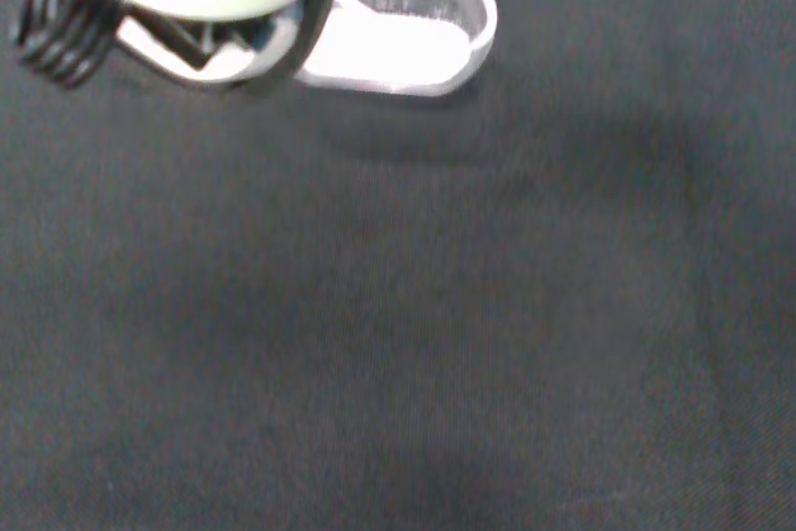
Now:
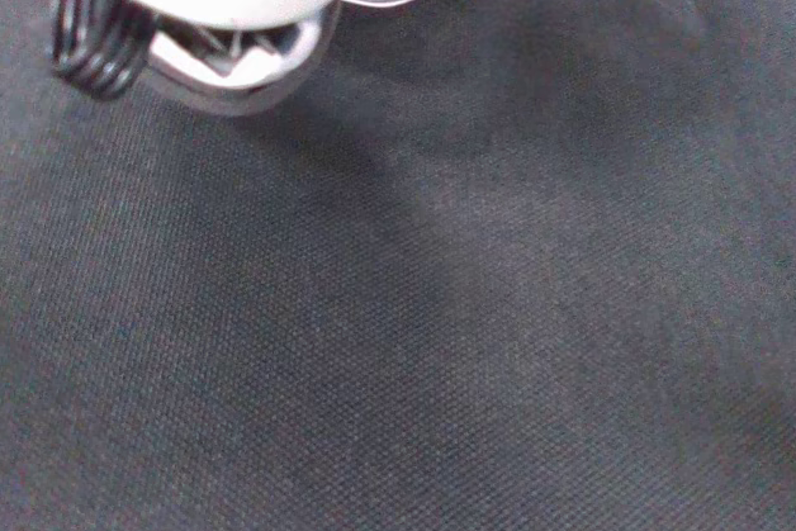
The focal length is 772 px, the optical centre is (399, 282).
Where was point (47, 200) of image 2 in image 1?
[225, 231]
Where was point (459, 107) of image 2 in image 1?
[481, 152]
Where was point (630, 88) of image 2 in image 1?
[603, 130]
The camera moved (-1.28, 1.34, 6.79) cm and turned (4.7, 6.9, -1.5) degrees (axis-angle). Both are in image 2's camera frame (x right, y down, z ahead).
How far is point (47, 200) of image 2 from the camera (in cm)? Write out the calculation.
Match in image 1: (225, 231)
Lens distortion: small
With the camera's turn undone = (225, 231) rotated by (-4.7, -6.9, 1.5) degrees = (125, 288)
Disparity in y = 288 - 200 = 88 px
Pixels from centre = 288 - 282 = 6 px
Depth = (focal length * move down - pixels from centre * move ahead) / disparity = (772 * 1.34 - 6 * 6.79) / 88 = (1034.48 - 40.74) / 88 = 993.74 / 88 = 11.3 cm
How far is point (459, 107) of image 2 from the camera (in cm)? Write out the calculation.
Match in image 1: (481, 152)
Lens distortion: small
With the camera's turn undone = (481, 152) rotated by (-4.7, -6.9, 1.5) degrees = (390, 218)
Disparity in y = 218 - 107 = 111 px
Pixels from centre = 218 - 282 = -64 px
Depth = (focal length * move down - pixels from centre * move ahead) / disparity = (772 * 1.34 - (-64) * 6.79) / 111 = (1034.48 - (-434.56)) / 111 = 1469.04 / 111 = 13.2 cm
